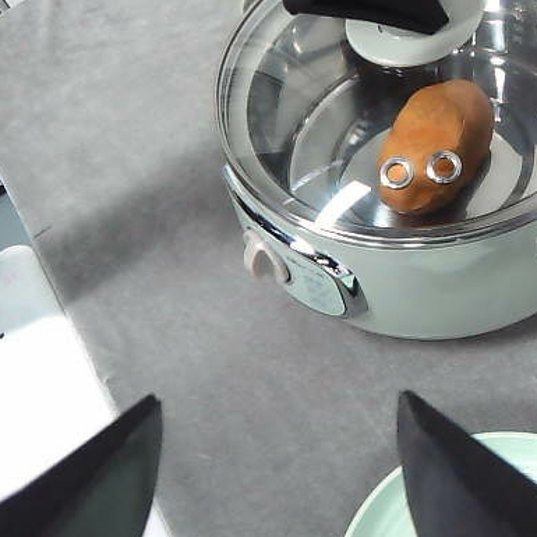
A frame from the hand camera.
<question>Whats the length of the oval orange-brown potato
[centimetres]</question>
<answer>9.0 centimetres or so.</answer>
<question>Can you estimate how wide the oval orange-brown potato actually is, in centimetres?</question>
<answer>roughly 6.1 centimetres</answer>
